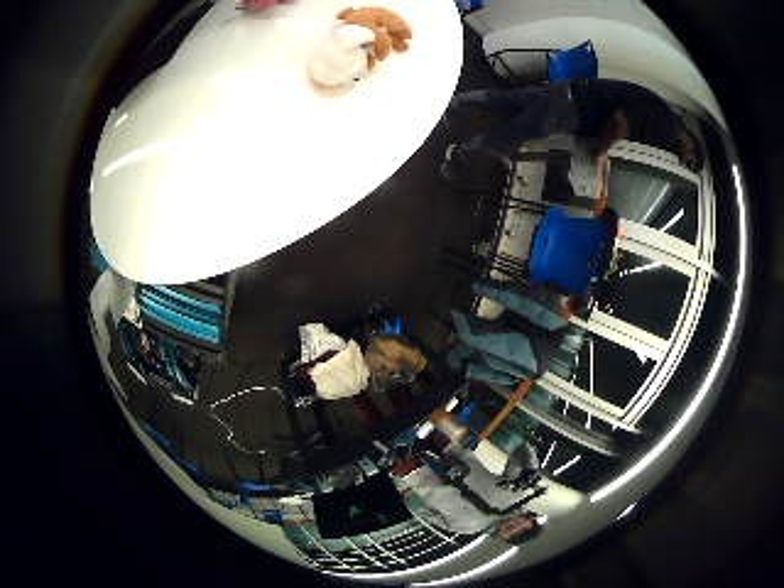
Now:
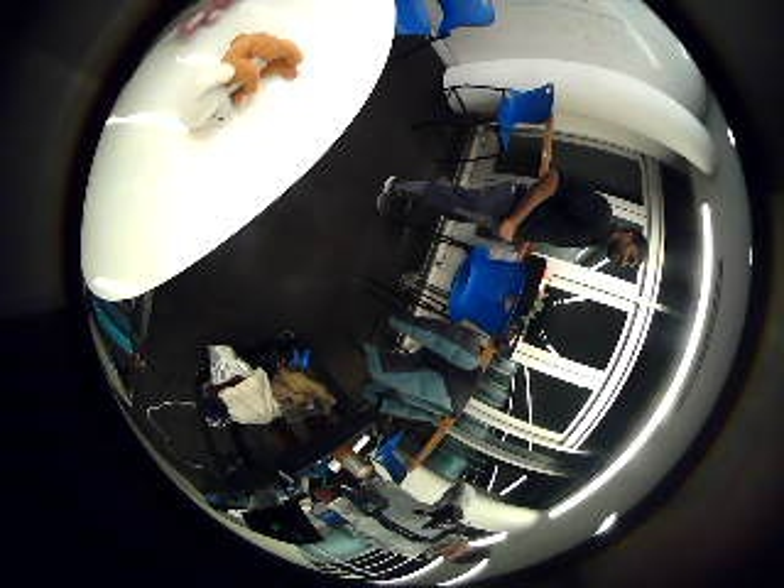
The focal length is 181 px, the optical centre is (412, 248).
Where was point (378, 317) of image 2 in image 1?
[454, 287]
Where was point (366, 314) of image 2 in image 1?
[443, 285]
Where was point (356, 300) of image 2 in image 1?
[434, 271]
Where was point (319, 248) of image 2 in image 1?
[400, 223]
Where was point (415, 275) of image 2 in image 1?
[486, 245]
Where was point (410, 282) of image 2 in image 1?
[482, 252]
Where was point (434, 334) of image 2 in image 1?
[519, 295]
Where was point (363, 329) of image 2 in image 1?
[441, 300]
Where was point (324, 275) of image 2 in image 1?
[406, 248]
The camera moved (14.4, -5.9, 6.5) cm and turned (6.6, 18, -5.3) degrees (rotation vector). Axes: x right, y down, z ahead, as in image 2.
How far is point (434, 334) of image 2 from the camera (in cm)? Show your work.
Same point in image 1: (519, 295)
Lens distortion: too large to triangulate
Depth ≈ 96.7 cm
